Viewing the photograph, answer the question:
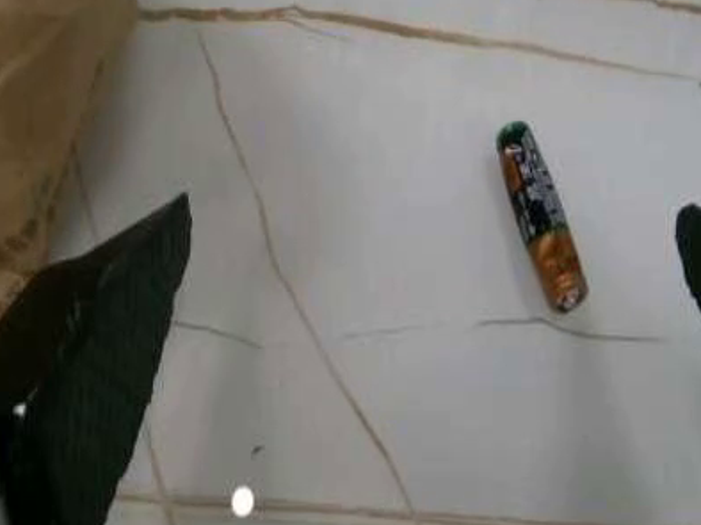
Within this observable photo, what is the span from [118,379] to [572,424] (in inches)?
3.79

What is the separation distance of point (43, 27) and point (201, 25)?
0.284ft

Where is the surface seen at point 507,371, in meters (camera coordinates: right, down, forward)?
(0.037, 0.019, 0.136)

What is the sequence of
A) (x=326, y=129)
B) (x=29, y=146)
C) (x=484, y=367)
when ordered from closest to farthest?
(x=29, y=146) → (x=484, y=367) → (x=326, y=129)

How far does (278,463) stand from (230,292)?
1.36 inches

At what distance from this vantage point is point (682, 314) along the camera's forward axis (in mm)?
146

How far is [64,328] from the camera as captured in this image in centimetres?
7.9

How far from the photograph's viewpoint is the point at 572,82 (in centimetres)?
18.5

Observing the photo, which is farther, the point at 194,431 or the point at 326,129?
the point at 326,129

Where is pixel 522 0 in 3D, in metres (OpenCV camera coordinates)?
(0.063, -0.072, 0.204)

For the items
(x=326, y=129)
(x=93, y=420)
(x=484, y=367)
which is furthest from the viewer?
(x=326, y=129)

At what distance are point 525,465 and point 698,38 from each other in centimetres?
15.0

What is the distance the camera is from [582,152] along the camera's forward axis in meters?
0.170

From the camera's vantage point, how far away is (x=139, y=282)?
0.317 feet

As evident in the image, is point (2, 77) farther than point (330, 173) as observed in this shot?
No

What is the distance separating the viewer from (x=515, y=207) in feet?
0.504

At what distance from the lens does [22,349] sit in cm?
7.7

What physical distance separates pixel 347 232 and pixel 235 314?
0.033 meters

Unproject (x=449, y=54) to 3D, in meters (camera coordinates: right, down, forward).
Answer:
(0.033, -0.052, 0.187)

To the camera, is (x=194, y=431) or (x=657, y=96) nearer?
(x=194, y=431)

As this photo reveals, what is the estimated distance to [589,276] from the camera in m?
0.150

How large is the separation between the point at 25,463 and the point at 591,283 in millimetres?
129

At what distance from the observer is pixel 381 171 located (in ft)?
0.531
